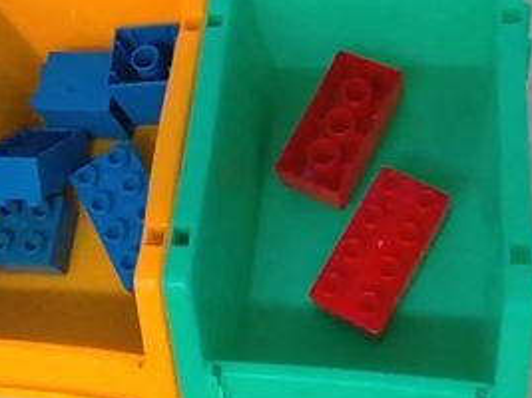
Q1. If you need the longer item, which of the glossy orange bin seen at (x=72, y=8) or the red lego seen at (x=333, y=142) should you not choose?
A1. the red lego

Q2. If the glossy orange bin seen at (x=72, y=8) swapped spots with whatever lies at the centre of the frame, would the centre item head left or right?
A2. left

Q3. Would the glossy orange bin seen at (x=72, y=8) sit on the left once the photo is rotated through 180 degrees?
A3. no

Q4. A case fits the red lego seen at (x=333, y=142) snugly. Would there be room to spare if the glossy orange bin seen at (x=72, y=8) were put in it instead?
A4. no

